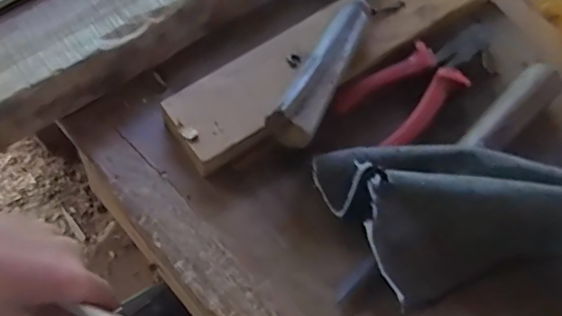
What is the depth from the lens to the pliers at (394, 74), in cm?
39.1
